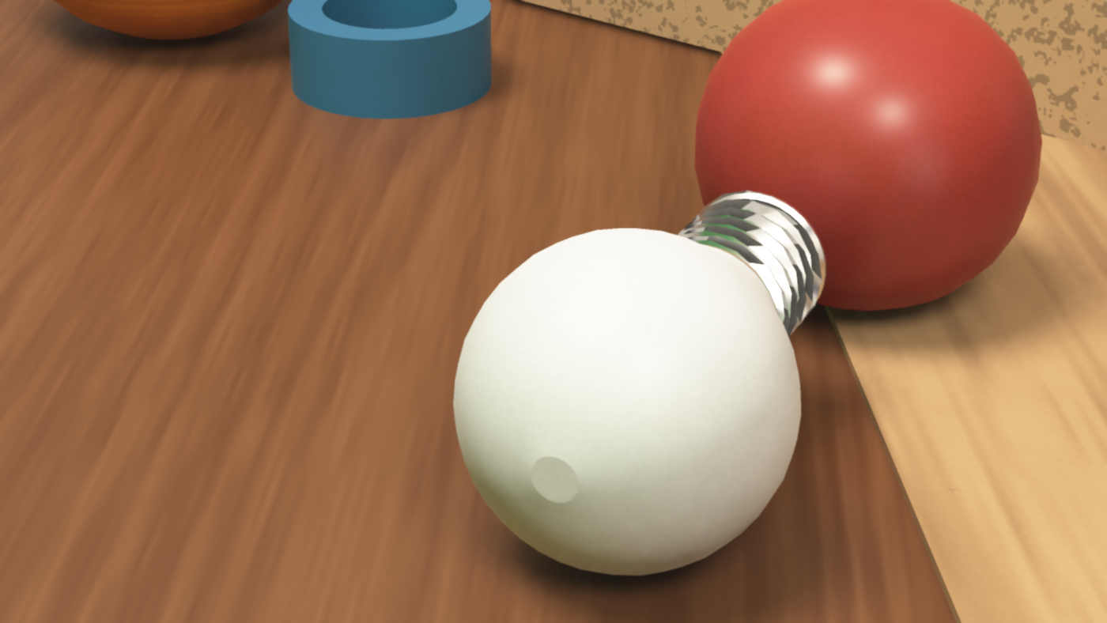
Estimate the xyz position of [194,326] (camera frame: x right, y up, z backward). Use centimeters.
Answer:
(-6.7, -0.3, -41.9)

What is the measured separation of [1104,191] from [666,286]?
0.187m

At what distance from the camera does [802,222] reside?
37.6 centimetres

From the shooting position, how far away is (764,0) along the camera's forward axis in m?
0.540

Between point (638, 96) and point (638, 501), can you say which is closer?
point (638, 501)

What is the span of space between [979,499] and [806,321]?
0.071 m

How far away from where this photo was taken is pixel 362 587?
1.113ft

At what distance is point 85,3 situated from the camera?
540 millimetres

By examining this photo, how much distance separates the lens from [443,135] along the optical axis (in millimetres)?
507

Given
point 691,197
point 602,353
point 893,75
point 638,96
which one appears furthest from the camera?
point 638,96

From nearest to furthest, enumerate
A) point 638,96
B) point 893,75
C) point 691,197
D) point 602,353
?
point 602,353
point 893,75
point 691,197
point 638,96

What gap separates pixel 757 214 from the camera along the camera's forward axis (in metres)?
0.370

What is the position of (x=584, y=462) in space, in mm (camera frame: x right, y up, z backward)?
(4, -21, -314)

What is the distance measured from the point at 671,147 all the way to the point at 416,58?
62 mm

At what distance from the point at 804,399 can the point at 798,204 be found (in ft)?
0.113

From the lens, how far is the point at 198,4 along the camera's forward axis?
0.537m

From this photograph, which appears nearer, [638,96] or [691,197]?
[691,197]

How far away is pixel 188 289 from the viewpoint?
433 mm

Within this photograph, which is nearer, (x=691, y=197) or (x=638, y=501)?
(x=638, y=501)

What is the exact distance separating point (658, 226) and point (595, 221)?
0.013 m

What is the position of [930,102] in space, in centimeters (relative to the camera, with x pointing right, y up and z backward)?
(6.5, 3.6, -38.7)

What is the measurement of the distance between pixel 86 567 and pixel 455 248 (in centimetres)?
13.0

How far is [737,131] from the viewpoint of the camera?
39.9 cm
